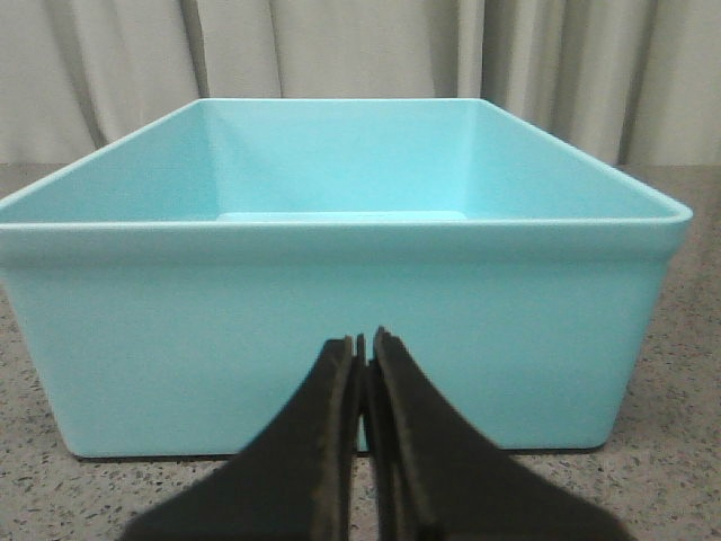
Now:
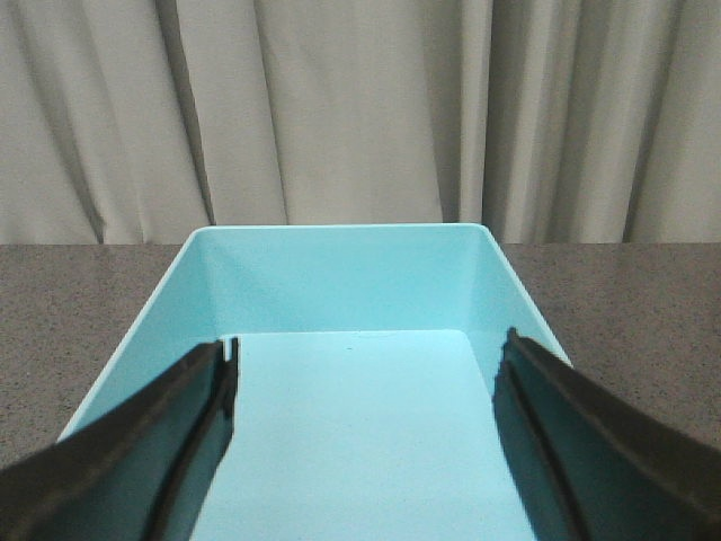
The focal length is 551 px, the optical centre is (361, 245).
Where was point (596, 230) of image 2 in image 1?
[592, 151]
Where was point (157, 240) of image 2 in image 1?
hidden
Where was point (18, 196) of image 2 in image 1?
[23, 113]
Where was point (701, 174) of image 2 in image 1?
[693, 92]
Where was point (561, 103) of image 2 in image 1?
[556, 23]
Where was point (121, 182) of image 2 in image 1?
[124, 98]
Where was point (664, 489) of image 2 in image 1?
on the gripper
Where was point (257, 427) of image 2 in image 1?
hidden
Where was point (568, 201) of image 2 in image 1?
[564, 125]
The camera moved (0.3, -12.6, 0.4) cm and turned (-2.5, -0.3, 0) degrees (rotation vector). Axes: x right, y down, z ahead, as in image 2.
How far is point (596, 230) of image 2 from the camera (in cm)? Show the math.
In image 1: (592, 151)
Lens distortion: small
With the camera's turn undone = (592, 151) rotated by (2.5, 0.3, 0) degrees = (597, 126)
Parallax in y = 126 - 230 = -104 px
Pixels from centre = 126 - 245 = -119 px
Depth = (focal length × move down - pixels from centre × move ahead) / parallax = (551 × (-12.6) - (-119) × 0.4) / (-104) = (-6942.6 - (-47.6)) / (-104) = -6895 / (-104) = 66.3 cm
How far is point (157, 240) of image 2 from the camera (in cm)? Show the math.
In image 1: hidden, so can't triangulate
Estimated depth ≈ 66.8 cm
